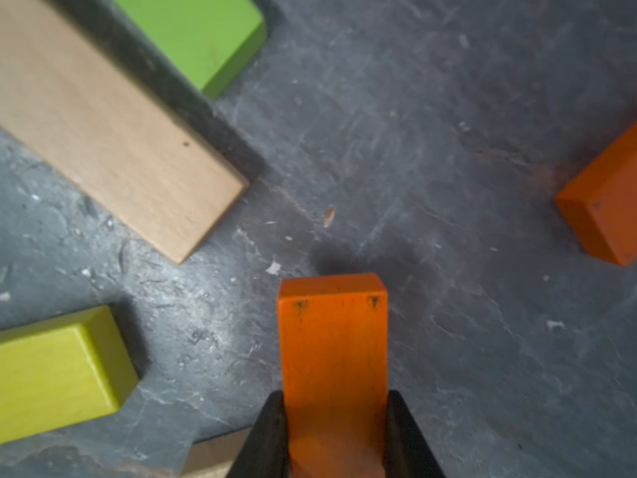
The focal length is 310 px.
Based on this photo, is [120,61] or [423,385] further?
[423,385]

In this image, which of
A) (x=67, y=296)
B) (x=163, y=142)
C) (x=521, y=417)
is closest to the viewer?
(x=163, y=142)

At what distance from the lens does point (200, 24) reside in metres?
0.083

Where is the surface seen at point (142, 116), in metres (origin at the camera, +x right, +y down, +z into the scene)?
(-0.047, -0.031, 0.085)

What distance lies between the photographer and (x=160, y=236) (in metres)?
0.089

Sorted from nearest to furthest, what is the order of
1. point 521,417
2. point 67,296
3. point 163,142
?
point 163,142 → point 67,296 → point 521,417

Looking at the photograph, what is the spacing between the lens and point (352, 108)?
10.1 cm

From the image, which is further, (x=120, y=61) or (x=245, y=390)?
(x=245, y=390)

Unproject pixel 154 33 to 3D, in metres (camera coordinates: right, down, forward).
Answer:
(-0.042, -0.049, 0.082)

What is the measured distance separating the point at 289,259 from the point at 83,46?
3.03 inches

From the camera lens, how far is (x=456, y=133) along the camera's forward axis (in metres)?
0.105

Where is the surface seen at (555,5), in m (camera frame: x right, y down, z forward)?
(0.080, -0.074, 0.099)

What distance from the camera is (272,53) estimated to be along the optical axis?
9.7 centimetres

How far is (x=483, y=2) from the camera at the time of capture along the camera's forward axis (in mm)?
97

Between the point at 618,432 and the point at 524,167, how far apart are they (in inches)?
5.22

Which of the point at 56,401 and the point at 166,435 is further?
the point at 166,435

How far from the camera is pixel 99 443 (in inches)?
4.65

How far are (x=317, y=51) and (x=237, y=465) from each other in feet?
0.353

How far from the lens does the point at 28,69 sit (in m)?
0.082

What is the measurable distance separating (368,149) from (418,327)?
65mm

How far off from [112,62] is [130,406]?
0.106 metres

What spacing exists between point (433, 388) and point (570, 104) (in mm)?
113

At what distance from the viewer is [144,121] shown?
0.280 feet
